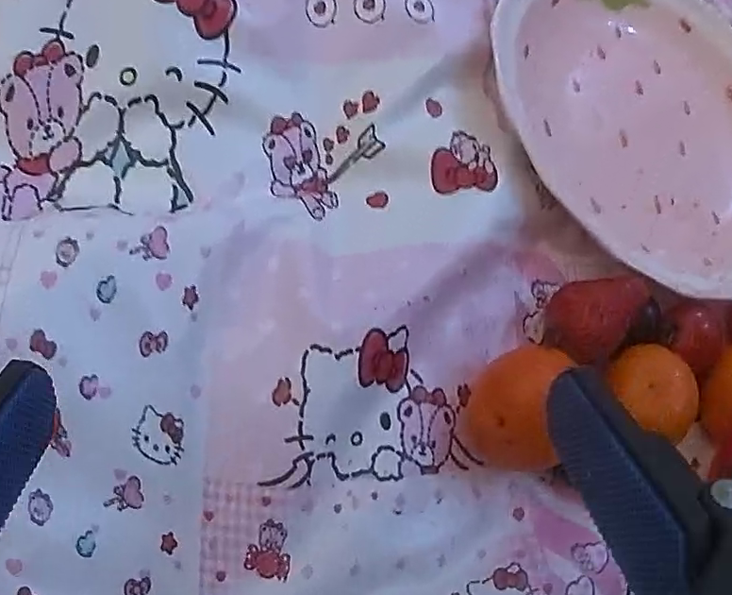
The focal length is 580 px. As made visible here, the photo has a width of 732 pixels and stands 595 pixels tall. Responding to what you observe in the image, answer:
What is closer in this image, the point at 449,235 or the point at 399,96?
the point at 449,235

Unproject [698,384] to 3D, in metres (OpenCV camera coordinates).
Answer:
(0.141, 0.042, 0.216)

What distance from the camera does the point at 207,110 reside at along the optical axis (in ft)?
0.702

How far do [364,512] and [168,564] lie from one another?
2.59 inches

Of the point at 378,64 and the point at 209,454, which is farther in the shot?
the point at 378,64

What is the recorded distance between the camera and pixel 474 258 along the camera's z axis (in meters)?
0.213

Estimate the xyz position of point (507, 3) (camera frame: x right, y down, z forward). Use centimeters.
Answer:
(7.0, -13.4, 24.1)

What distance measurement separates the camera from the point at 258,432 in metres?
0.179

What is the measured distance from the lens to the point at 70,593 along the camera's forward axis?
0.480 ft

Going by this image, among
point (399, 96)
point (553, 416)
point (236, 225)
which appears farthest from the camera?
point (399, 96)

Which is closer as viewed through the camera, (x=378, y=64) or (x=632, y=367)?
(x=632, y=367)

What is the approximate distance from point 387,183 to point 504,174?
0.156 ft

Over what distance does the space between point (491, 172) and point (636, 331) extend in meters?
0.087

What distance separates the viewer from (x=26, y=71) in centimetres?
19.1

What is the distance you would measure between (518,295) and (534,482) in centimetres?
7.2

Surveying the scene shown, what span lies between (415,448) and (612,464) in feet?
0.355

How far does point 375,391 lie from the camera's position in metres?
0.193

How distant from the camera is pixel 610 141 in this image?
10.25 inches

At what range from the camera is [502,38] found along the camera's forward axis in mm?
234

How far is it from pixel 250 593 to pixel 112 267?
11.5 centimetres

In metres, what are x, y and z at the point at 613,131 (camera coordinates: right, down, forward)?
(0.125, -0.077, 0.262)

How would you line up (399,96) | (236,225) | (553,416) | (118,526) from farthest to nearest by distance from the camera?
(399,96) → (236,225) → (118,526) → (553,416)

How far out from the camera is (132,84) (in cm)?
20.4
